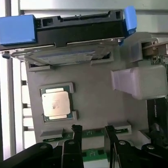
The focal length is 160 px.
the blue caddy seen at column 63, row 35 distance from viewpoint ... 4.8 inches
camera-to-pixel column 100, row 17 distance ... 4.7 inches
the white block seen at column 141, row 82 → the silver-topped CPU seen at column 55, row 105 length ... 6.2 inches
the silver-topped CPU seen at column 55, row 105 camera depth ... 10.1 inches
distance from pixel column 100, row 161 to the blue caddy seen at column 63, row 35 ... 9.5 inches
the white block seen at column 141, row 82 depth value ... 5.2 inches
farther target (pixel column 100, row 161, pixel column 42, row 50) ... pixel column 100, row 161
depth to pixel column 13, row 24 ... 4.6 inches
